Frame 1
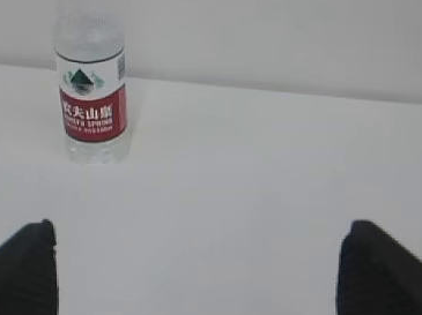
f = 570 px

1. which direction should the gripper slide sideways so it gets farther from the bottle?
Right
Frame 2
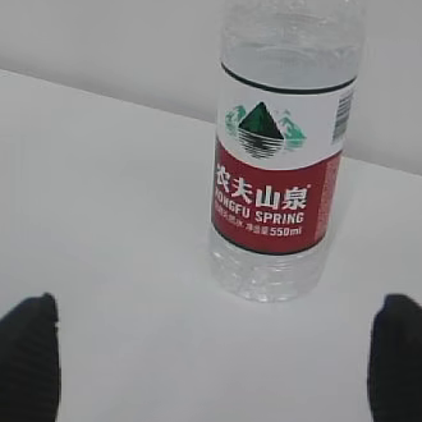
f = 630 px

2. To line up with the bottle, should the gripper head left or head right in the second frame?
Right
